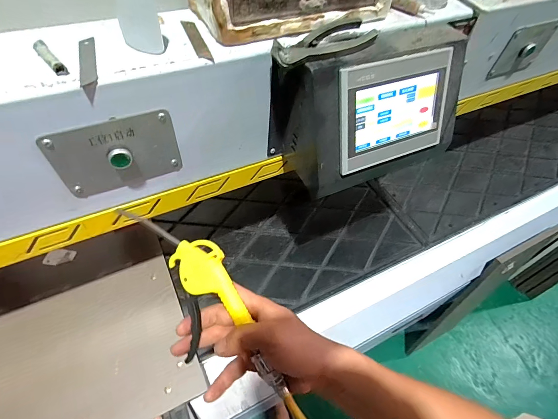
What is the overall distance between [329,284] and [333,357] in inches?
16.56

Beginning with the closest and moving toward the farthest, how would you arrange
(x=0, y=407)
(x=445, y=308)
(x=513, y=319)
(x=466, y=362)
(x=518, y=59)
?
(x=0, y=407) → (x=518, y=59) → (x=445, y=308) → (x=466, y=362) → (x=513, y=319)

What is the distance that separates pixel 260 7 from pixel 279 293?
54.7cm

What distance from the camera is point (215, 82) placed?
403mm

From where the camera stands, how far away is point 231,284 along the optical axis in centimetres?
33.4

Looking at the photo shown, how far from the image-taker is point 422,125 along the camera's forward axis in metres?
0.504

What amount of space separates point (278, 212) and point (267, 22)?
19.16 inches

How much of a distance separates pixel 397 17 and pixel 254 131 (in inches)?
10.95

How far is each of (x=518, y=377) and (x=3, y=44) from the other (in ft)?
6.821

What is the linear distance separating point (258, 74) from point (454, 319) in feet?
5.375

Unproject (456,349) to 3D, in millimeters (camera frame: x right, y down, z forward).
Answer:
(854, 675, 1511)

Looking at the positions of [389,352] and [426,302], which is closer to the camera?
[426,302]

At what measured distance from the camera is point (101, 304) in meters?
0.610

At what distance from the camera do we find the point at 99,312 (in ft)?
1.991

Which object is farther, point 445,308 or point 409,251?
point 445,308

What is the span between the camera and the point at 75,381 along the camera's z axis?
55.5cm

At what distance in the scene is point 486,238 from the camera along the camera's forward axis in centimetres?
96.2

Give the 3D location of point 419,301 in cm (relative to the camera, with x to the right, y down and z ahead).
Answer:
(41.5, 27.3, 92.8)

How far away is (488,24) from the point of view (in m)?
0.556

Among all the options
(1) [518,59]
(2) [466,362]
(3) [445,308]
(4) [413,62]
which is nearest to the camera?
(4) [413,62]

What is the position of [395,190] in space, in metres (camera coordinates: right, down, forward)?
(0.331, -0.055, 0.896)

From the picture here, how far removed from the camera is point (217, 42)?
1.306 ft

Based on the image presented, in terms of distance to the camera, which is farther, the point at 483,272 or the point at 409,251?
the point at 483,272
